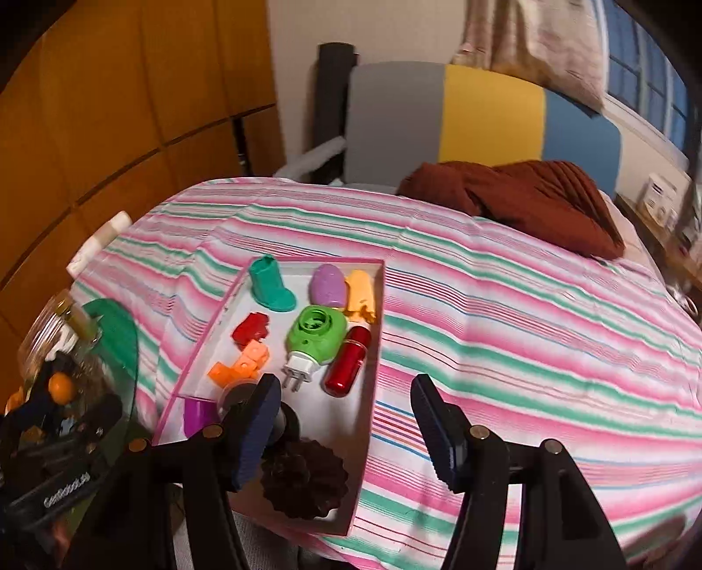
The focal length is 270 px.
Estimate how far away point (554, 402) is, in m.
0.209
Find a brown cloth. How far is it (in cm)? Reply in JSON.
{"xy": [526, 202], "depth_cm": 41.1}
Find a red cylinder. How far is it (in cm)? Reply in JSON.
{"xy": [349, 359], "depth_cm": 24.1}
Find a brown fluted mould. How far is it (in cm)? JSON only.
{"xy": [303, 477], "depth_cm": 13.7}
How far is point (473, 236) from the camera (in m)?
0.410
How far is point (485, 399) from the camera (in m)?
0.225
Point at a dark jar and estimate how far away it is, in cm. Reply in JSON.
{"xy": [238, 393], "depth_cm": 18.0}
